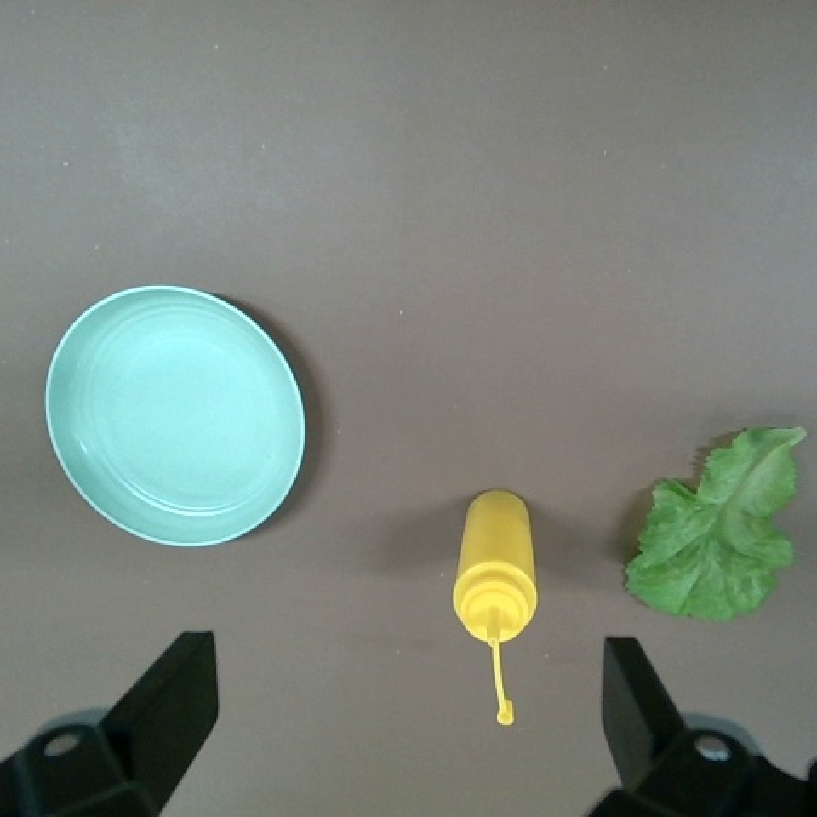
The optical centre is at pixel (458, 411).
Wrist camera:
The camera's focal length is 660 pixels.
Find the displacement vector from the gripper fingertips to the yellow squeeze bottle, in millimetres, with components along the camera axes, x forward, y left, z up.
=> [152, -28, -24]
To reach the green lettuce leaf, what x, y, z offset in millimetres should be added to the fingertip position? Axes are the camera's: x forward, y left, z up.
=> [325, -201, -45]
